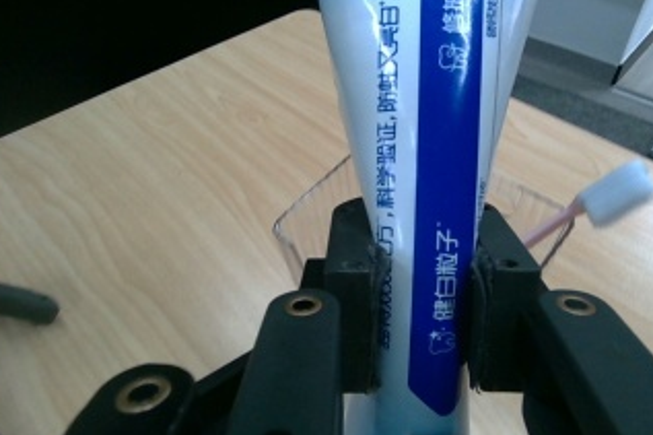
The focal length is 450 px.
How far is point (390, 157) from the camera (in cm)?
7.9
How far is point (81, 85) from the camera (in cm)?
71.1
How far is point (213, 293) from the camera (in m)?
0.312
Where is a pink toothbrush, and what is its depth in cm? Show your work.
Location: (604, 198)
Edges: (579, 194), (599, 228)
Size in the image = sqrt((599 - 579)**2 + (228 - 194)**2) = 39 px
True size ~ 1.6 cm
Depth = focal length * true size / size in the image = 450 * 1.6 / 39 = 18.5 cm
